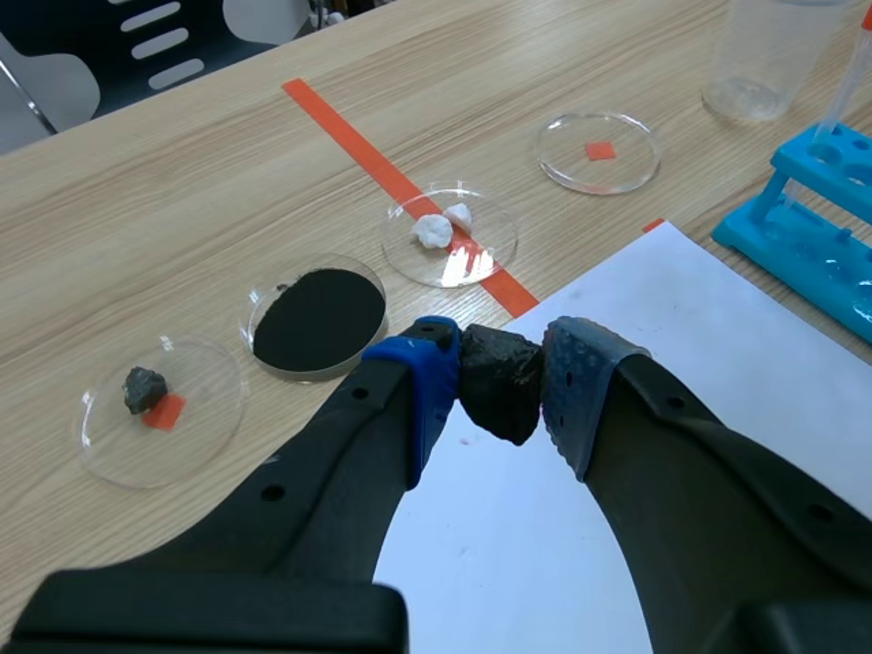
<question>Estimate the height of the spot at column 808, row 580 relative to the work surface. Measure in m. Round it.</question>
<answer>0.19m</answer>
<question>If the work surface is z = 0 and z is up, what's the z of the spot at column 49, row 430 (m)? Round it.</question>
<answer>0.00m</answer>
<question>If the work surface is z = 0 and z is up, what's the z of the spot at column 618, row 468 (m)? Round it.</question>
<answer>0.16m</answer>
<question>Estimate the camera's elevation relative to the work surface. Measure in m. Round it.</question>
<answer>0.27m</answer>
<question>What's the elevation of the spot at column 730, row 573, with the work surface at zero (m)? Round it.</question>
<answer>0.18m</answer>
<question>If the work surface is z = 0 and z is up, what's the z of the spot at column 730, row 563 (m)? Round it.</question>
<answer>0.18m</answer>
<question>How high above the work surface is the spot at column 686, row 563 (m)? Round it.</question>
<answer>0.17m</answer>
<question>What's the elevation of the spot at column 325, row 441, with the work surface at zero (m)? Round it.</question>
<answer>0.19m</answer>
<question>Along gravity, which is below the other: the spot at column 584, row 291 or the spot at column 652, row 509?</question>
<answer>the spot at column 584, row 291</answer>
